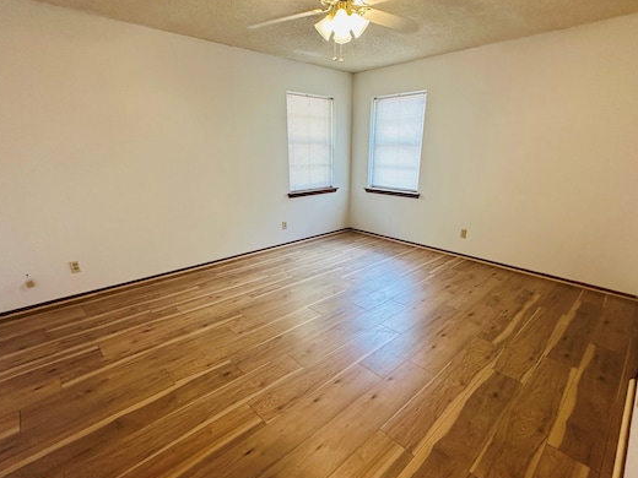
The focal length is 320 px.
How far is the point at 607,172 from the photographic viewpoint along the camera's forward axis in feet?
9.22

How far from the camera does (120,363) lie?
2.07 m

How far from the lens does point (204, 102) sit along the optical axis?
3.38 metres

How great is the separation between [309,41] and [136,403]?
10.9 feet

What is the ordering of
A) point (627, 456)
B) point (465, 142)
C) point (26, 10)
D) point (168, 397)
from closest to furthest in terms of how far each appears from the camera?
point (627, 456) → point (168, 397) → point (26, 10) → point (465, 142)

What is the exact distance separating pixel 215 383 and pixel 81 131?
2.37 m

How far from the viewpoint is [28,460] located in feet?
4.73

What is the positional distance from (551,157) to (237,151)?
3.27m

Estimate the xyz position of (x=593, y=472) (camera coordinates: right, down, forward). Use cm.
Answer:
(119, 102, 132)

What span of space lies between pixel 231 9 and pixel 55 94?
1.53 metres

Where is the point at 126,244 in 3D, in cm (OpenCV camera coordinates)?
(-187, 6, 315)

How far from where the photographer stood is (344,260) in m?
3.91

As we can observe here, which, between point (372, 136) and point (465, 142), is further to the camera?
point (372, 136)

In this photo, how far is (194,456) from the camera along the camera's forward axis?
1438 mm

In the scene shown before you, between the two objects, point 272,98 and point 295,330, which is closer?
point 295,330

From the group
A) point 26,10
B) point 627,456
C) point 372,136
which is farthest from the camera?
point 372,136

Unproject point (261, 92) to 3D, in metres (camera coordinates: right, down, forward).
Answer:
(-0.65, -1.69, 3.77)

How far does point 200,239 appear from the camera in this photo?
366 centimetres

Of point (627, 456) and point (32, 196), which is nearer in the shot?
point (627, 456)

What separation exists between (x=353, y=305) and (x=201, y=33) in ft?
9.47

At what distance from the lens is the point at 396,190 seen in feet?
14.8

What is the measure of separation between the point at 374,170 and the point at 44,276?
397 centimetres

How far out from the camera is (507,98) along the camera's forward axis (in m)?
3.30
